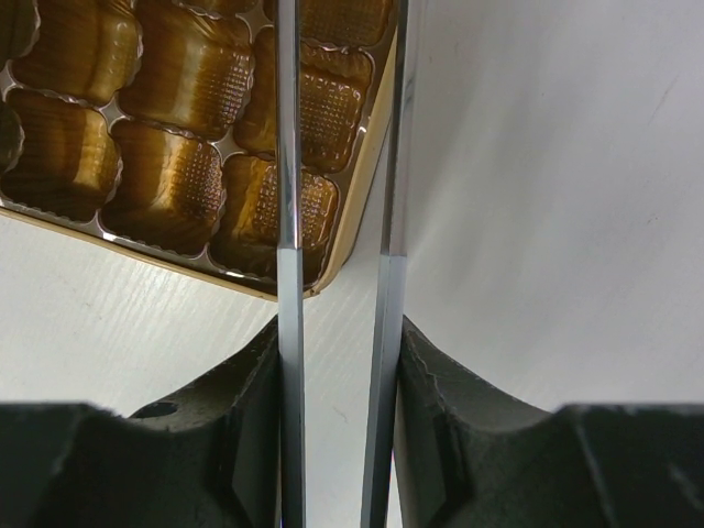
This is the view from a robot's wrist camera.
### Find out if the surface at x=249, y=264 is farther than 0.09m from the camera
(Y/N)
Y

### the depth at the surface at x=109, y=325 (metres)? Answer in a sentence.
In camera coordinates, the surface at x=109, y=325 has a depth of 0.240m.

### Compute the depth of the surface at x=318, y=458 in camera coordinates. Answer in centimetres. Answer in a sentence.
Along the camera's viewing axis, the surface at x=318, y=458 is 23.7cm out.

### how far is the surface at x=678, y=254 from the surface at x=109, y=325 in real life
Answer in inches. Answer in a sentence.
The Euclidean distance from the surface at x=109, y=325 to the surface at x=678, y=254 measures 10.6in.

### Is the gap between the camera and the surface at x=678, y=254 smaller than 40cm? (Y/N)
Y

